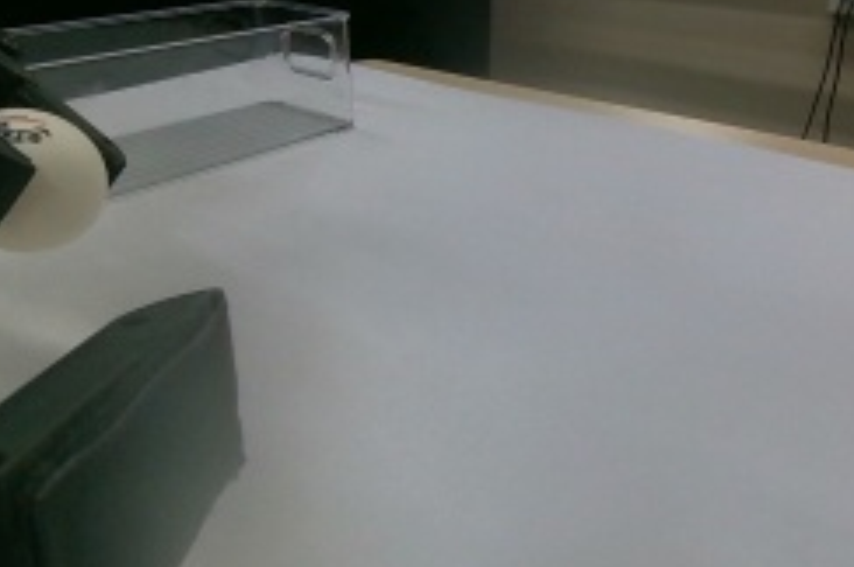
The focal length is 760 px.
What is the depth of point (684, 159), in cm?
44.2
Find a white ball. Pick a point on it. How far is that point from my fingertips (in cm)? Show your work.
Where the fingertips would meet: at (591, 309), depth ≈ 11.2 cm
White ball: at (54, 208), depth ≈ 20.1 cm
Ahead = object depth - fingertip depth = 20.1 - 11.2 = 8.9 cm
Right of the fingertips ≈ -13.6 cm
Down from the fingertips ≈ -2.2 cm
Total distance = √(ahead² + right² + down²) = √(8.9² + (-13.6)² + (-2.2)²) = 16.4 cm
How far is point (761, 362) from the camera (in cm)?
26.3
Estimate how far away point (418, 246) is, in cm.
34.3
